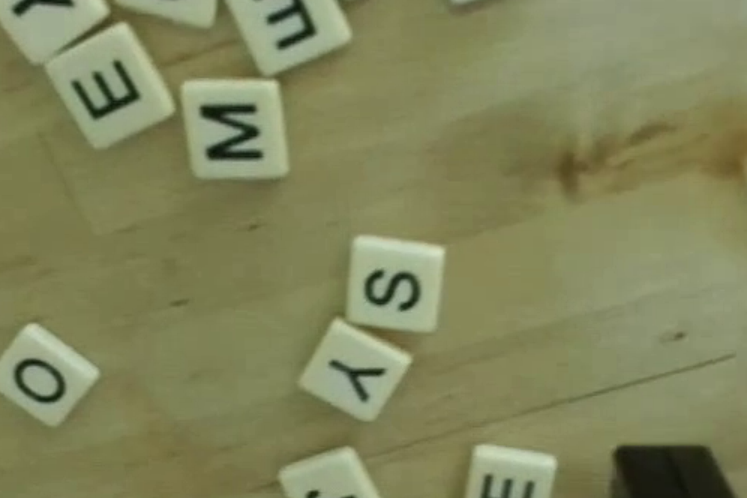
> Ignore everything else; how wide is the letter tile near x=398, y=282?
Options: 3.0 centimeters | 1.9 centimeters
1.9 centimeters
